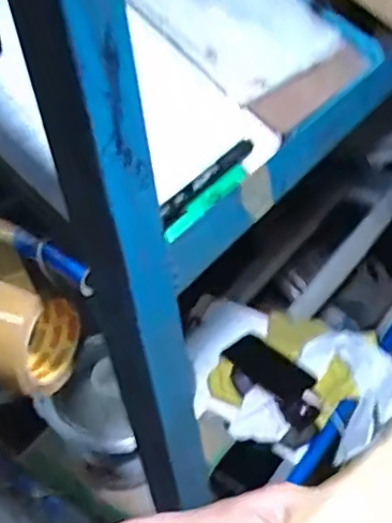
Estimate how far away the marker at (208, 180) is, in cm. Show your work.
Edges: (161, 219), (252, 142)
Physical span across the view ≈ 9.9 cm
Span in pixels = sqrt((252 - 161)^2 + (219 - 142)^2) = 119 px
Focal length ≈ 650 px
Distance from the camera = focal length * physical span / span in pixels = 650 * 9.9 / 119 = 54.1 cm
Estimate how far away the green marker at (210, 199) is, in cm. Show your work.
Edges: (164, 237), (244, 168)
Physical span across the view ≈ 8.4 cm
Span in pixels = sqrt((244 - 164)^2 + (237 - 168)^2) = 106 px
Distance from the camera = focal length * physical span / span in pixels = 650 * 8.4 / 106 = 51.5 cm
